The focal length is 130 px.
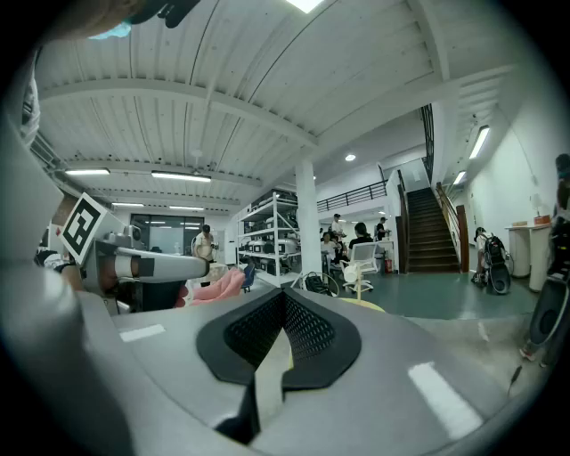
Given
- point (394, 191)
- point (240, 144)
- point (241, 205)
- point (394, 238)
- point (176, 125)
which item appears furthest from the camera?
point (241, 205)

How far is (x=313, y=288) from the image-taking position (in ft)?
5.25

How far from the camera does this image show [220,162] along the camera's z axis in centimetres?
243.3

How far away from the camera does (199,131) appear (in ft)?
5.04

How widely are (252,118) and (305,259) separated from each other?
2.04m

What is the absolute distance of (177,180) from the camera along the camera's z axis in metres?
2.82

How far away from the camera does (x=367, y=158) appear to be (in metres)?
5.59

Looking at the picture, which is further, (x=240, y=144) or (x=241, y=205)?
(x=241, y=205)

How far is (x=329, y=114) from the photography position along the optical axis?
4.762ft

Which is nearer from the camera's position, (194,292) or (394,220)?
(194,292)

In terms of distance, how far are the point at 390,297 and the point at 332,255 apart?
59.72 inches

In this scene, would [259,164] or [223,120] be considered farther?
[259,164]

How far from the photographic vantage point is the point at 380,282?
2050mm

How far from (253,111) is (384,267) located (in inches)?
145.64

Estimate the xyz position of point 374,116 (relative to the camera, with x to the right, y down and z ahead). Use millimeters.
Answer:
(1087, -1306, 1193)

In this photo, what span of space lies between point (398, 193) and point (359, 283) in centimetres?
436.4

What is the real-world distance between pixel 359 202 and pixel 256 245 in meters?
5.87

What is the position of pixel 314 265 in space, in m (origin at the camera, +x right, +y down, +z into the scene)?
(0.454, 0.655, 1.980)

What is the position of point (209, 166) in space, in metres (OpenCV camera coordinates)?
(-1.615, -1.204, 2.528)

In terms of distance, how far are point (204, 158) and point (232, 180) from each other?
82.4cm

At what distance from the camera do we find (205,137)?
1690 mm

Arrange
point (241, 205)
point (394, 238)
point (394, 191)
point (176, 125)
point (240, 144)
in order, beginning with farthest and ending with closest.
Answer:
point (241, 205), point (394, 191), point (394, 238), point (240, 144), point (176, 125)

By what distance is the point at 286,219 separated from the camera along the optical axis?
83.32 inches
